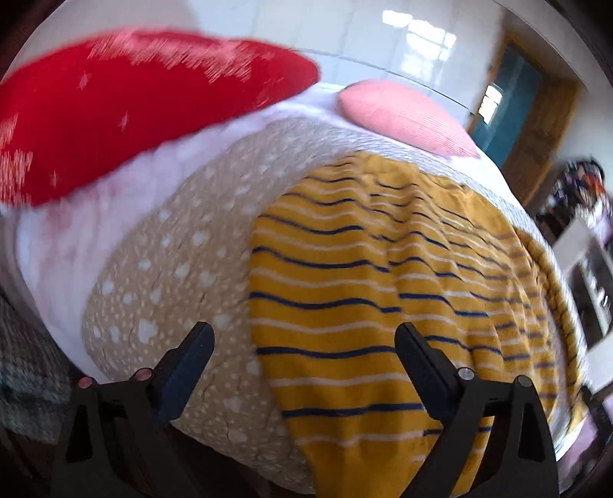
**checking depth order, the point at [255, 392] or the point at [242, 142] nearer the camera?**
The point at [255, 392]

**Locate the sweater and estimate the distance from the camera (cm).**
[364, 290], 17 cm

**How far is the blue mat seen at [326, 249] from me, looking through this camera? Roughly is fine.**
I don't see any blue mat in this image.

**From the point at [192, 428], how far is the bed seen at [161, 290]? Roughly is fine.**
Approx. 10 cm

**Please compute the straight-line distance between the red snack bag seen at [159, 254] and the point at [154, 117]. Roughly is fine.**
I'd need a view that shows the red snack bag, and this one doesn't.

